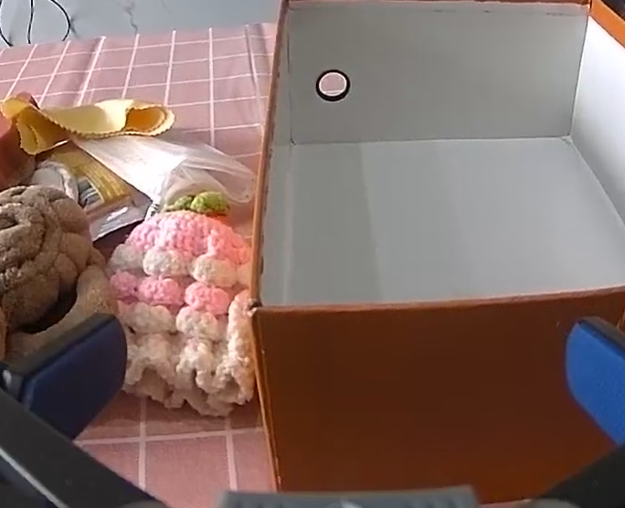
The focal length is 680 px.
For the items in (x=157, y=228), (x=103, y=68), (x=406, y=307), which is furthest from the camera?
(x=103, y=68)

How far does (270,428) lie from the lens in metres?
0.217

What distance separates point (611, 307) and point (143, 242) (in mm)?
211

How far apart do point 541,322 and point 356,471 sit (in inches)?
3.46

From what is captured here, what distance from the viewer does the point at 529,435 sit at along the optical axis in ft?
0.730

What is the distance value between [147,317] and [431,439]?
13.5 centimetres

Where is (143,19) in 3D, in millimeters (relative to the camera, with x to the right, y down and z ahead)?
(-434, -579, 1622)

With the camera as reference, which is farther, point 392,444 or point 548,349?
point 392,444

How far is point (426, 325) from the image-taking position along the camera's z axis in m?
0.186

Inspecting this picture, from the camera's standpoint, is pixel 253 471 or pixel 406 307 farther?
pixel 253 471

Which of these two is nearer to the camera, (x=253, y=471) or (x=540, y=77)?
(x=253, y=471)

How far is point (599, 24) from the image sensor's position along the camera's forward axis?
1.293ft

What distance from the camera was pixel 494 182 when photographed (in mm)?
433

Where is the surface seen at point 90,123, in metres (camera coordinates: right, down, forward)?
(-0.146, -0.082, 0.429)

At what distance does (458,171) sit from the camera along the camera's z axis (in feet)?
1.463

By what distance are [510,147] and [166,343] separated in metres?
0.290

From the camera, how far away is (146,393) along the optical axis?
294 millimetres

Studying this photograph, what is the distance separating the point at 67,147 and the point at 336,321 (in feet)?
1.000

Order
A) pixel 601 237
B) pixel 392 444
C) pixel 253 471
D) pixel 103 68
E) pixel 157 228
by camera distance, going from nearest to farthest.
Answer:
pixel 392 444 → pixel 253 471 → pixel 157 228 → pixel 601 237 → pixel 103 68

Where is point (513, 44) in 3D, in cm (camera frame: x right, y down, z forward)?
(13.4, -13.9, 43.1)

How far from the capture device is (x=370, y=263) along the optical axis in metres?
0.378

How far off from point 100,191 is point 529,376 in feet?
0.894

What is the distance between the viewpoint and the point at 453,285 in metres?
0.361
